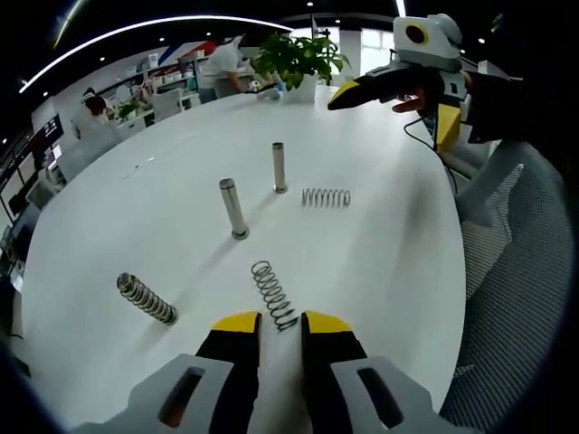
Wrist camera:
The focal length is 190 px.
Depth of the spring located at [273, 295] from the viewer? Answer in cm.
The spring located at [273, 295] has a depth from the camera of 13.3 centimetres.
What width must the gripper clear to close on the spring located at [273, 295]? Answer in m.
From the image, the width of the spring located at [273, 295] is estimated at 0.017 metres.
